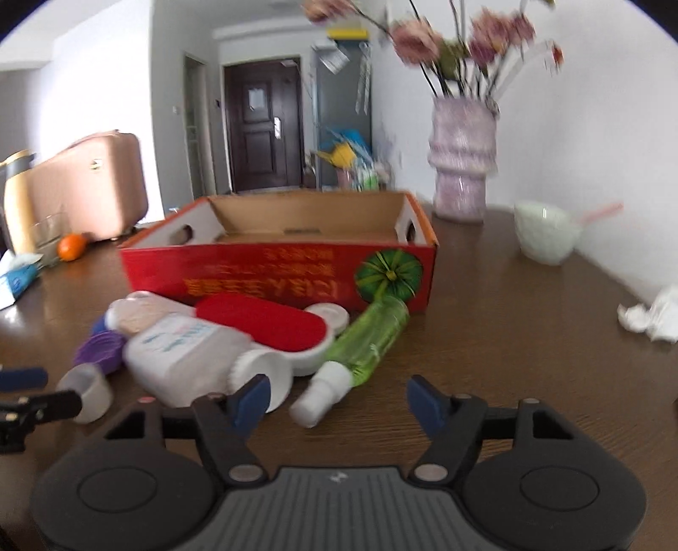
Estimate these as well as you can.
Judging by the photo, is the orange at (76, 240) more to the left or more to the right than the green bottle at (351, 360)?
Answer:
Left.
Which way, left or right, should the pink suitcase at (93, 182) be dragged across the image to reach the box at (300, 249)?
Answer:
Right.
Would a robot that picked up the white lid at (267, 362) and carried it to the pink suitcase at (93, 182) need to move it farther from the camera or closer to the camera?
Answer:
Farther.
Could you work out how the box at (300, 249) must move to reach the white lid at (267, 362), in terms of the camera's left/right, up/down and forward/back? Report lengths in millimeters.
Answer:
11 mm to the left, 81 mm down, 72 mm back.
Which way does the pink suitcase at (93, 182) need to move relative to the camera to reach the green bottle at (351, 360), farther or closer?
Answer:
Closer.
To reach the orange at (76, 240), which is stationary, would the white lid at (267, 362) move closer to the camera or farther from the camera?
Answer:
Farther.
